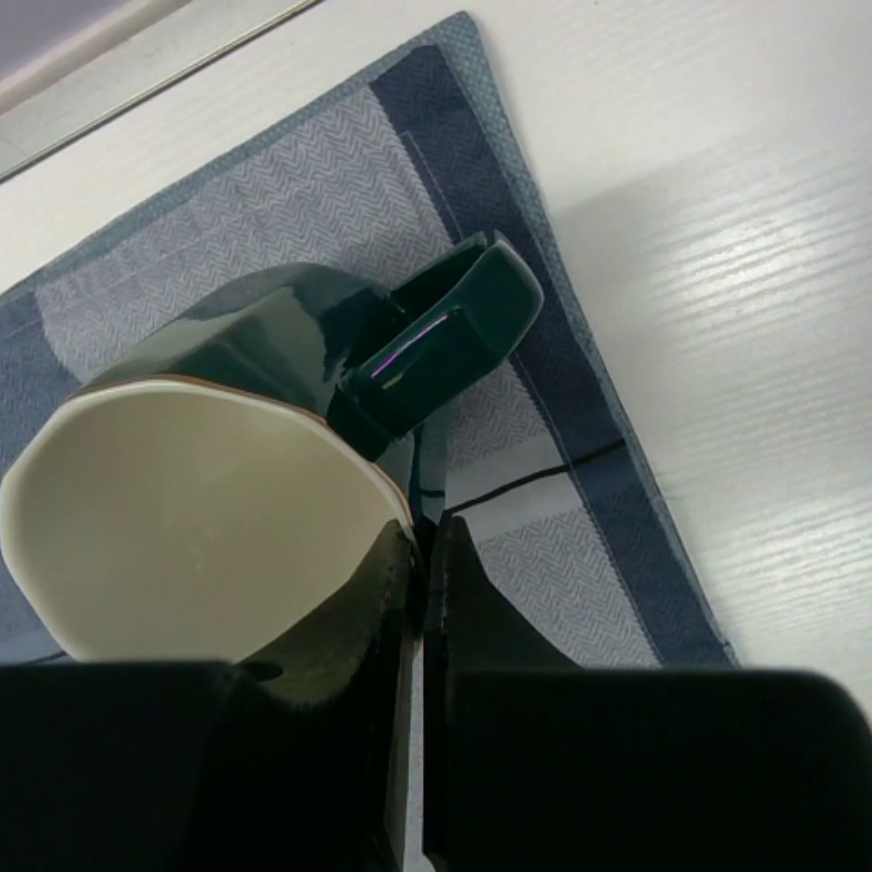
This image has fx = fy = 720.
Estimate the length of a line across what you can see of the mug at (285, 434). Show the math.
Actual size ≈ 12.2 cm
Edge pixels: (38, 613), (523, 263)
Apparent size = sqrt((523 - 38)^2 + (613 - 263)^2) = 598 px
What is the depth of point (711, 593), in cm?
24.2
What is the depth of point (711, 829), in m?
0.029
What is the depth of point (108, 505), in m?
0.153
